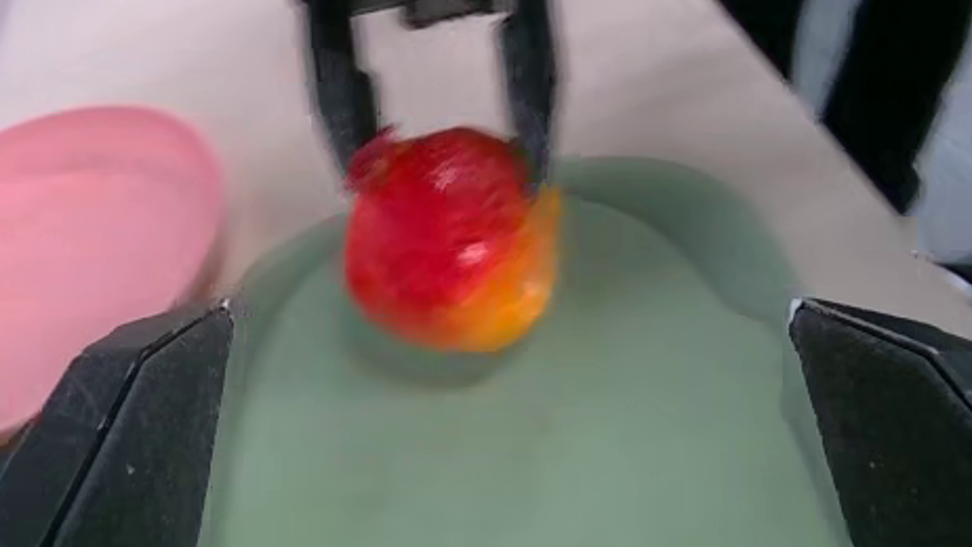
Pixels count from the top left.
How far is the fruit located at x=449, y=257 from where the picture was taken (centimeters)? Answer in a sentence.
The fruit located at x=449, y=257 lies at roughly 24.2 cm from the camera.

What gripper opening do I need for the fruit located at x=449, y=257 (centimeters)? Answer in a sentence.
The fruit located at x=449, y=257 has a width of 6.5 cm.

